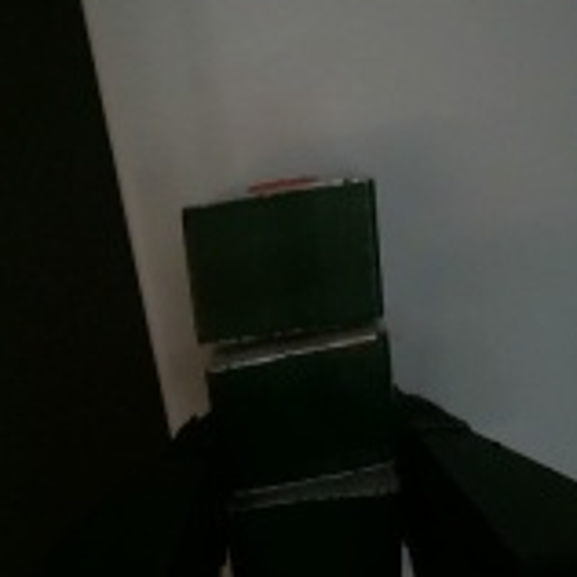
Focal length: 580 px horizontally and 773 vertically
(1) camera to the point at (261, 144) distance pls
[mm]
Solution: 165 mm
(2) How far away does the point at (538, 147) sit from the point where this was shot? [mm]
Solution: 163 mm
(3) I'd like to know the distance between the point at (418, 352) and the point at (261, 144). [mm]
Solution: 65 mm
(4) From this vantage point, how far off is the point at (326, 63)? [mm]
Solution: 161 mm
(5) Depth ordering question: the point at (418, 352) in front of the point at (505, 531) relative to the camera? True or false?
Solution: false
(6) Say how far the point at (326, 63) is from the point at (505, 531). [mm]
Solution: 111 mm
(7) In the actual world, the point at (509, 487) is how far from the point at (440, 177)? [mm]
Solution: 88 mm
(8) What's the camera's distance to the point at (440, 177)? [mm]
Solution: 165 mm
